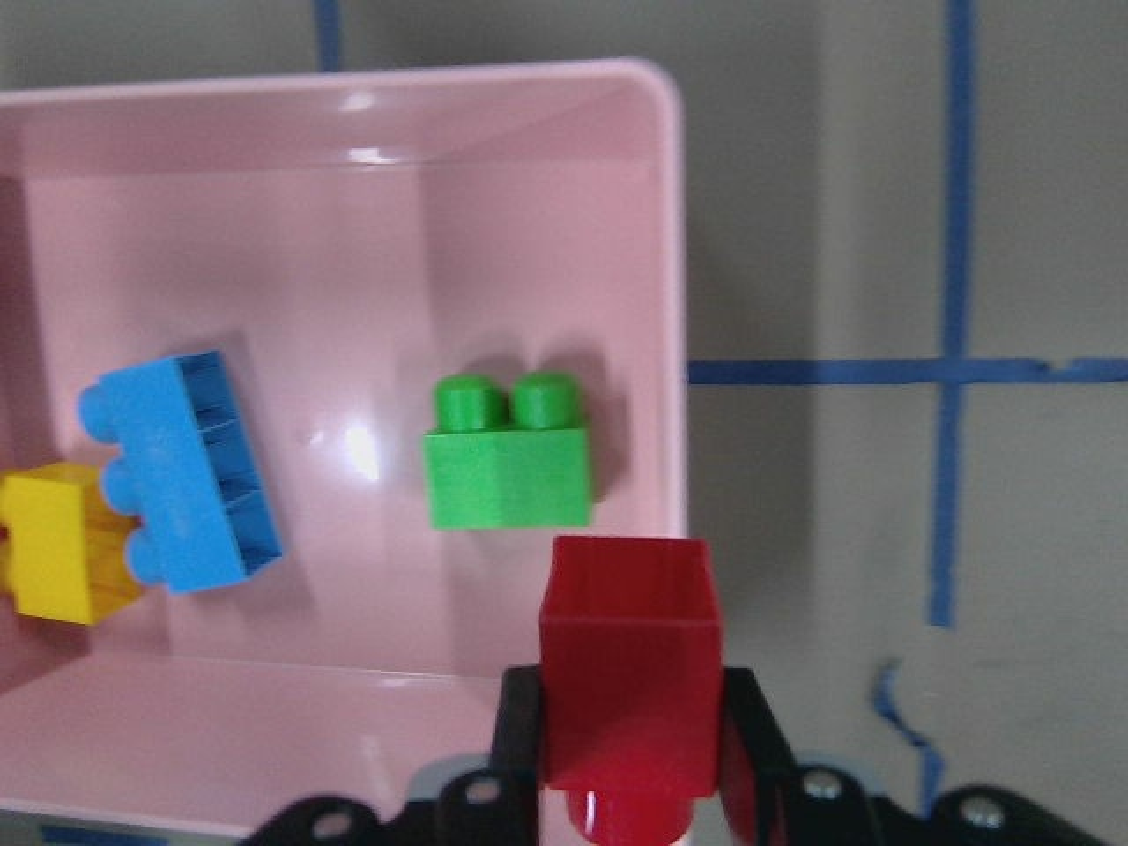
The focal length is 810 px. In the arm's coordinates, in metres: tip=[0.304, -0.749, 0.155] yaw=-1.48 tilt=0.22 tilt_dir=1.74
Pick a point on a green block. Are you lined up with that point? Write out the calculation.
Green block: at (506, 462)
Going straight down, the gripper lands at: (629, 723)
Error right in the picture ≈ -0.065 m
Error up in the picture ≈ 0.029 m
Picture right, in the arm's axes = (cos(yaw), sin(yaw)) = (cos(-1.48), sin(-1.48)) = (0.091, -0.996)
Picture up, in the arm's axes = (-sin(yaw), cos(yaw)) = (0.996, 0.091)
Move = error right × picture right + error up × picture up = -0.065 × (0.091, -0.996) + 0.029 × (0.996, 0.091) = (0.023, 0.067) m
Target = tip + move = (0.304, -0.749) + (0.023, 0.067) = (0.327, -0.682) m
Length of the move = √(0.023² + 0.067²) = 0.071 m
Lined up (within 0.02 m)? 0.071 ≥ 0.02, so no
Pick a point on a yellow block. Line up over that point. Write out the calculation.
Yellow block: at (67, 573)
Going straight down, the gripper lands at: (629, 723)
Error right in the picture ≈ -0.242 m
Error up in the picture ≈ -0.015 m (as if seen from straight overhead; perspective puts the point's pixel above the landing spot)
Picture right, in the arm's axes = (cos(yaw), sin(yaw)) = (cos(-1.48), sin(-1.48)) = (0.091, -0.996)
Picture up, in the arm's axes = (-sin(yaw), cos(yaw)) = (0.996, 0.091)
Move = error right × picture right + error up × picture up = -0.242 × (0.091, -0.996) + (-0.015) × (0.996, 0.091) = (-0.037, 0.240) m
Target = tip + move = (0.304, -0.749) + (-0.037, 0.240) = (0.267, -0.509) m
Length of the move = √((-0.037)² + 0.240²) = 0.243 m
Lined up before moving (within 0.02 m)? 0.243 ≥ 0.02, so no
